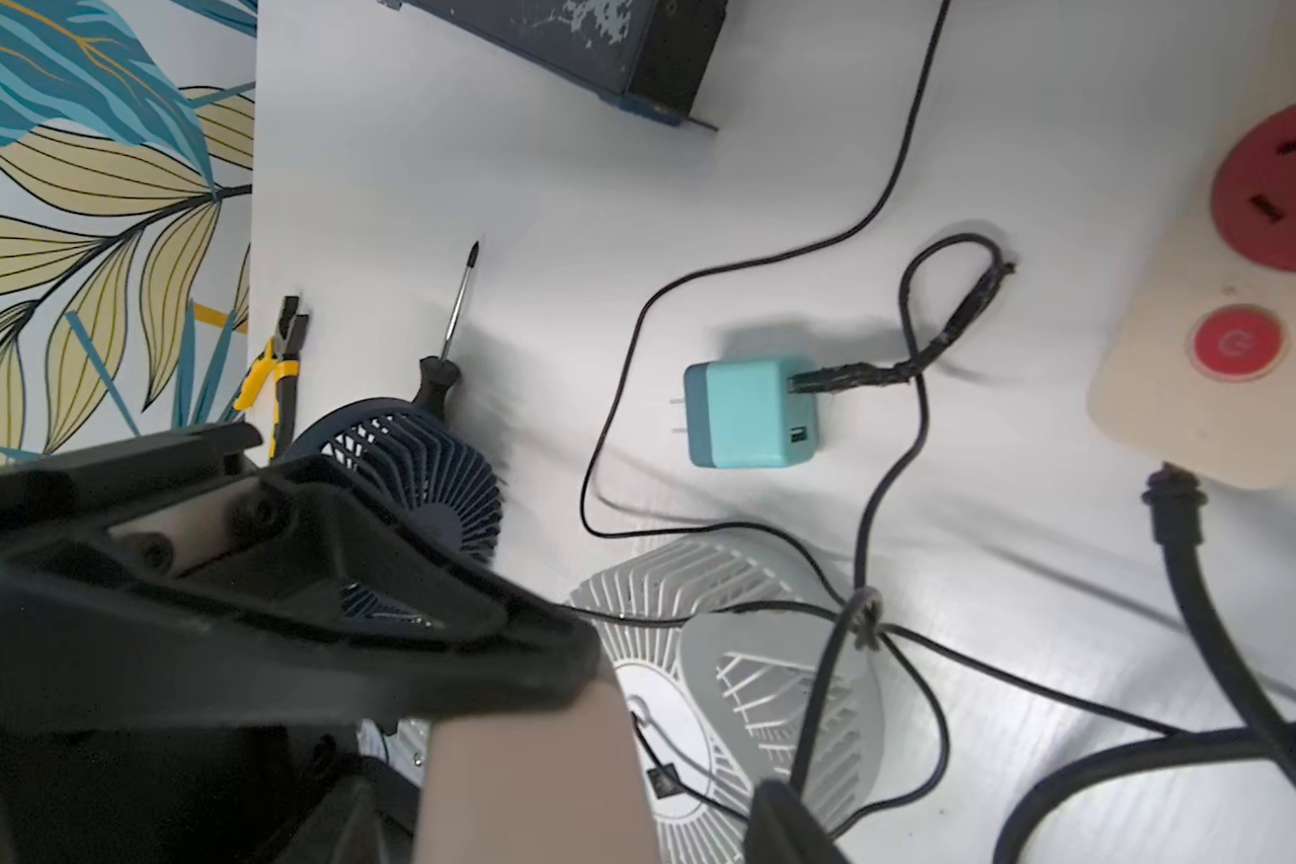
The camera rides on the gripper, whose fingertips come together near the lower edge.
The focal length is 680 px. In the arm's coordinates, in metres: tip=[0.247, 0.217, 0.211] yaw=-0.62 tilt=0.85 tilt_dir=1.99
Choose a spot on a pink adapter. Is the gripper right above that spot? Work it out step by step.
Pink adapter: at (524, 806)
Going straight down, the gripper lands at: (964, 549)
Gap right in the picture: about 0.012 m (measured in the arm's xy plane; from this camera angle, the point appears left of the landing spot)
Gap up in the picture: about 0.014 m (measured in the arm's xy plane; from this camera angle, the point appears below the landing spot)
Picture right, in the arm's axes = (cos(yaw), sin(yaw)) = (cos(-0.62), sin(-0.62)) = (0.814, -0.581)
Picture up, in the arm's axes = (-sin(yaw), cos(yaw)) = (0.581, 0.814)
Move = gap right * picture right + gap up * picture up = 0.012 * (0.814, -0.581) + 0.014 * (0.581, 0.814) = (0.018, 0.004) m
Target = tip + move = (0.247, 0.217) + (0.018, 0.004) = (0.265, 0.221) m
Distance to move = sqrt(0.018^2 + 0.004^2) = 0.018 m
Lined up (within 0.02 m)? 0.018 < 0.02, so yes
